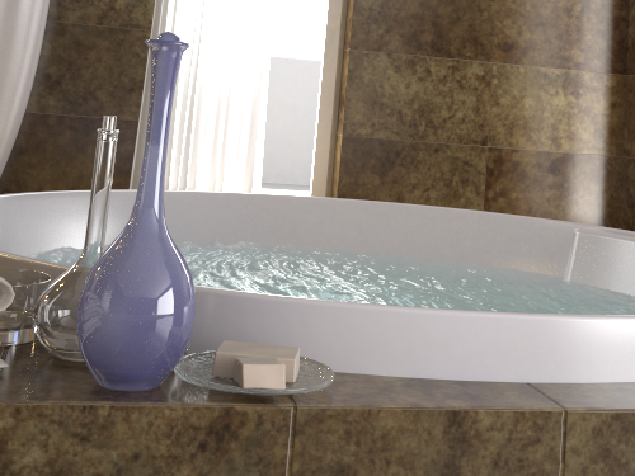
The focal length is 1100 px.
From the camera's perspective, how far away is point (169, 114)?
1.36 m

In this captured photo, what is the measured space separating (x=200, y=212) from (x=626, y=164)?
241 centimetres

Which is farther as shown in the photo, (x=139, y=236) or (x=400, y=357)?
(x=400, y=357)

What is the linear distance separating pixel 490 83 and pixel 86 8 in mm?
1713

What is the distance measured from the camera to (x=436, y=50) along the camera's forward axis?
4633 mm

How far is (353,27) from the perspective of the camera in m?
4.55

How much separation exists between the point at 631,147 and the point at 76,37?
7.82 feet

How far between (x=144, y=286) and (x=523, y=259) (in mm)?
1878

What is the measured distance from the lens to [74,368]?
1456 mm

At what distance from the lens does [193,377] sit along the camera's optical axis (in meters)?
1.37

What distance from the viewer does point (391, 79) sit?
4.61 m

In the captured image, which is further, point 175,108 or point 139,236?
point 175,108

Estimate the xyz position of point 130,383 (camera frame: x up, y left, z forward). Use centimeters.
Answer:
(-16, 21, 136)

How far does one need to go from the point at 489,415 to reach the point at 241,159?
3205mm

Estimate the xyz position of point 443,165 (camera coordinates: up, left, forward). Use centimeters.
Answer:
(29, -53, 470)

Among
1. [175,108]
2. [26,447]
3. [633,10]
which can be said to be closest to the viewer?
[26,447]

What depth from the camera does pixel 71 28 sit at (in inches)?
171

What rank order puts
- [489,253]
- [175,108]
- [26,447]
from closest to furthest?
1. [26,447]
2. [489,253]
3. [175,108]

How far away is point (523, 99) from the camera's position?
15.5 feet

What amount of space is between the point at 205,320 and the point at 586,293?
4.57ft

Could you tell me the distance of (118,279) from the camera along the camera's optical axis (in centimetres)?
133

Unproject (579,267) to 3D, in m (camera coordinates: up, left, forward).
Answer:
(-0.07, -0.67, 2.88)

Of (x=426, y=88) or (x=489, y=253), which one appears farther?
(x=426, y=88)
